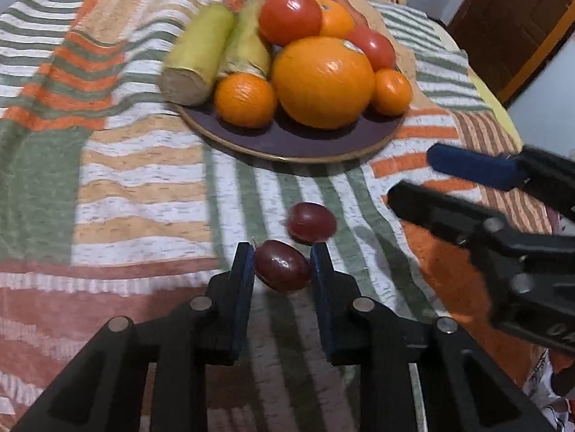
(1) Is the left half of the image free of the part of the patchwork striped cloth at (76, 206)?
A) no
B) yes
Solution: A) no
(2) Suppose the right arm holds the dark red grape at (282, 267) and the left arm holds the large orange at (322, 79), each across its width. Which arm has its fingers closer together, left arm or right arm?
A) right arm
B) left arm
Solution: A) right arm
